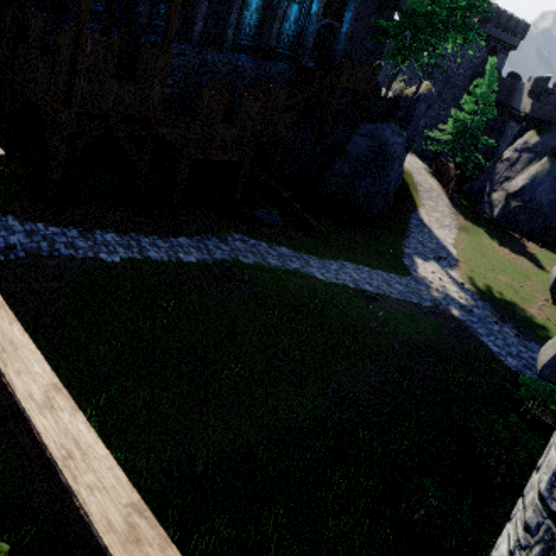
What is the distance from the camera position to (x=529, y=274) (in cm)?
3351

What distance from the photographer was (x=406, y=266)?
95.0 feet

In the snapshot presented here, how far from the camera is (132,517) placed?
254 cm

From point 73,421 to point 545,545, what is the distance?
5767mm

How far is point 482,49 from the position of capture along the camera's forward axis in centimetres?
5704

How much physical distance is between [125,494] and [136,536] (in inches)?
8.2

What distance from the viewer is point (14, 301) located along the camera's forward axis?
1300 cm

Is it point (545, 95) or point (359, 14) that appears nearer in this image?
point (359, 14)

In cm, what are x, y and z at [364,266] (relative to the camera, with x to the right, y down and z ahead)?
(411, -75, 2630)

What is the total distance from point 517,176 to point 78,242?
3796 centimetres

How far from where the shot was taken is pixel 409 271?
1120 inches

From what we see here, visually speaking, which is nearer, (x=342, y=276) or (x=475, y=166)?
(x=342, y=276)

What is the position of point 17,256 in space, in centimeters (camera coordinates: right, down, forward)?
(-659, -63, 1361)

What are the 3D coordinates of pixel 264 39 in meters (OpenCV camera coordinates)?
(-0.72, -12.78, 27.18)

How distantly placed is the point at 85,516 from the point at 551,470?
5.80 m

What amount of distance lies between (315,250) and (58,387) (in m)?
22.1

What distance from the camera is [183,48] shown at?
23628 mm

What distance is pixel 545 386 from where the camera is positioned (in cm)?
1940

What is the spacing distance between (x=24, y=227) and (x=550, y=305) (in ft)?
86.5

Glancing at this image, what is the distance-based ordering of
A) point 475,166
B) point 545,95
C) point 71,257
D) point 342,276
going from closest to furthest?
1. point 71,257
2. point 342,276
3. point 545,95
4. point 475,166

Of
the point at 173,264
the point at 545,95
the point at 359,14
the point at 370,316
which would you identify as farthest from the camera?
the point at 545,95

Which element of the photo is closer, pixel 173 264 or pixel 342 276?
pixel 173 264

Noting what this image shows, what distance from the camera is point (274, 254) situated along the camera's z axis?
21.6 metres
